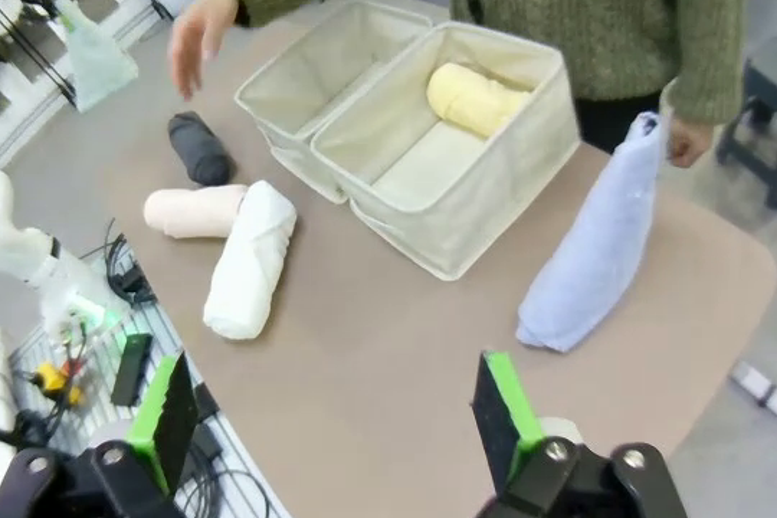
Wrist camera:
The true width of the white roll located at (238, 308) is 3.2 inches.
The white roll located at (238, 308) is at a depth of 25.7 inches.
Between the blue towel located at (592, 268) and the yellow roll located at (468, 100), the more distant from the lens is the yellow roll.
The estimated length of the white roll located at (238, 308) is 8.6 inches.
